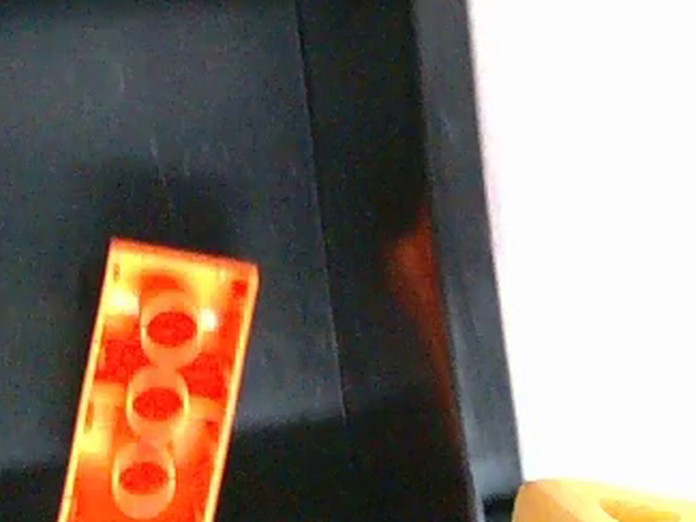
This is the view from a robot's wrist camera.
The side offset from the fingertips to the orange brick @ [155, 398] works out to 1 inch left.
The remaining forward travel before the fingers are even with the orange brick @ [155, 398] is 3 inches.
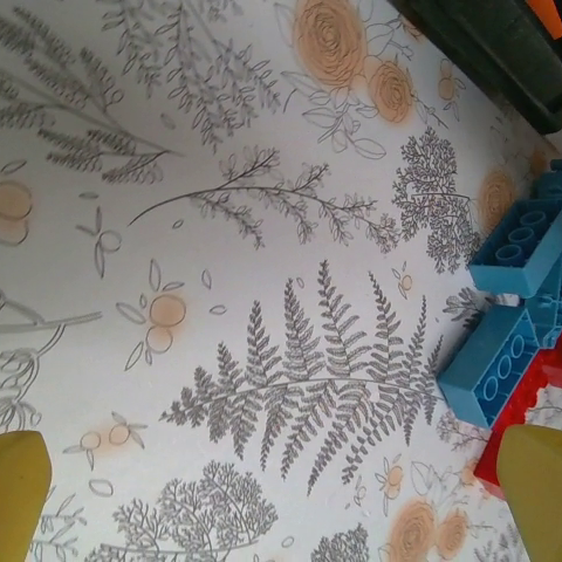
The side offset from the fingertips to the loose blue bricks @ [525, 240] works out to 6 inches right.
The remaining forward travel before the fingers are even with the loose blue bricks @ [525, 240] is 6 inches.
